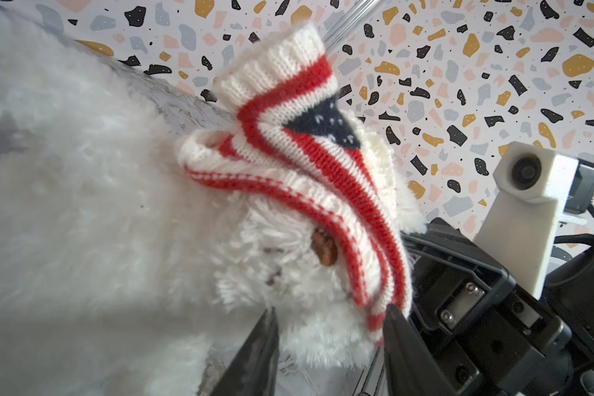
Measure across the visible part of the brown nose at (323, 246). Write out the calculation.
Actual size ~ 1.3 cm
Edges: (314, 230), (334, 263)
Apparent size = sqrt((334 - 314)**2 + (263 - 230)**2) = 39 px
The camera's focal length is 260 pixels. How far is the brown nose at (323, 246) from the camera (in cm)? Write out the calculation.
Distance = focal length * actual size / apparent size = 260 * 1.3 / 39 = 8.7 cm
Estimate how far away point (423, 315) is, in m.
0.158
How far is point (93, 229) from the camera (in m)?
0.094
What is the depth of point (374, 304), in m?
0.106
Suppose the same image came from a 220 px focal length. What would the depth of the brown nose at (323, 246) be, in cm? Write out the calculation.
Distance = focal length * actual size / apparent size = 220 * 1.3 / 39 = 7.3 cm
